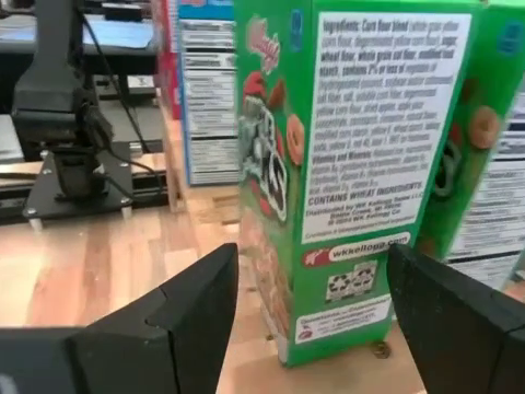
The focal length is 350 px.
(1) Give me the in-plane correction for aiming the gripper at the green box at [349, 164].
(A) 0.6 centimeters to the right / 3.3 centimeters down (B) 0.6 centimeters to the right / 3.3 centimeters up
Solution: B
